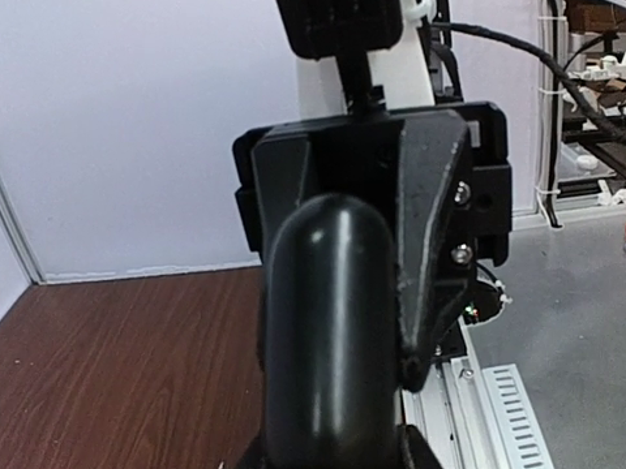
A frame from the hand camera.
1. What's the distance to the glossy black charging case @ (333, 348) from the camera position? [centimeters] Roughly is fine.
7 cm.
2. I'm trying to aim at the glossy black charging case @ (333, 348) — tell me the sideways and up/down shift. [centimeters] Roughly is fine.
0 cm left and 4 cm up.
